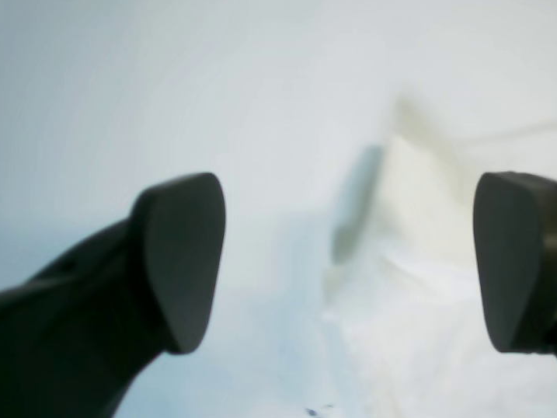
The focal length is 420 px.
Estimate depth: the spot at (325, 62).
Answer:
20.8 cm
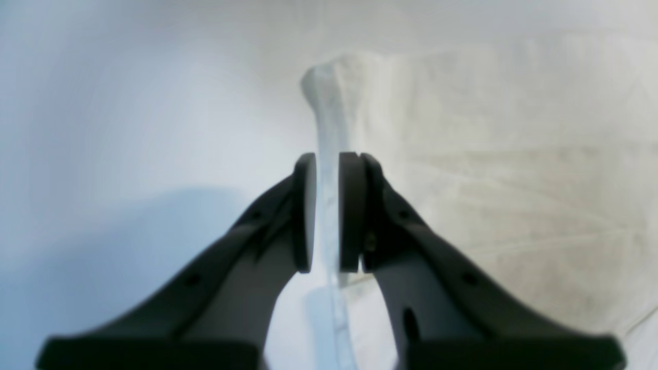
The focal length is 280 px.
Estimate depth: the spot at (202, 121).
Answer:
17.6 cm
